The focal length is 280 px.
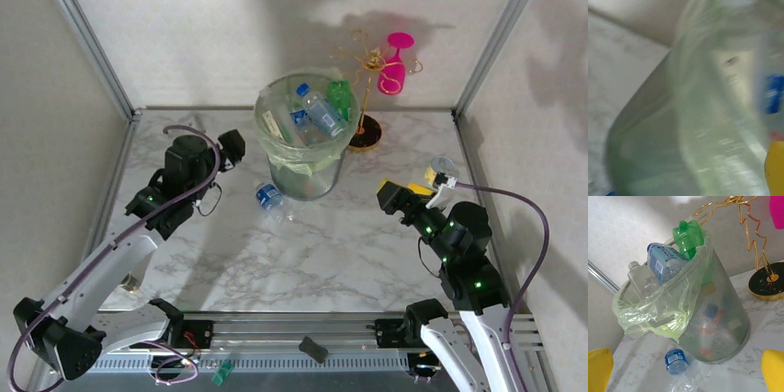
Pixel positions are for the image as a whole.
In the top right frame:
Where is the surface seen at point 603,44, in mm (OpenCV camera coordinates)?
(-163, -106, 522)

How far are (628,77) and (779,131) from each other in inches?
12.48

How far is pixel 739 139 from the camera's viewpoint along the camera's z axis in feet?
0.668

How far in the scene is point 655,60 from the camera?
1.928 feet

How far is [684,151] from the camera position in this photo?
0.248 meters

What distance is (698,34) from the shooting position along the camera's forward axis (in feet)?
0.770

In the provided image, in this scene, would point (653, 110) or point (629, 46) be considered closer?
point (653, 110)

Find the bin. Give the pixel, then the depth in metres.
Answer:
(711, 133), 0.216 metres

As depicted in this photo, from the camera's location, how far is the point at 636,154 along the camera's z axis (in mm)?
357

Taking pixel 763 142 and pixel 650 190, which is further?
pixel 650 190

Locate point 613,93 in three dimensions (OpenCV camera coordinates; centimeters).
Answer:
(-13.0, -0.8, 48.4)

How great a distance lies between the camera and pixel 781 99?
0.300 metres

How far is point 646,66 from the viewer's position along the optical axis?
0.564m

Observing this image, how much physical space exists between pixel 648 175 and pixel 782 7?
10.91 inches

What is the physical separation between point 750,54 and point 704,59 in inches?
1.65

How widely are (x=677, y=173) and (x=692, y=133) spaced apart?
8.3cm

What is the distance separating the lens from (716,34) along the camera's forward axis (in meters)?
0.233

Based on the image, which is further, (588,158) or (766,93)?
(588,158)
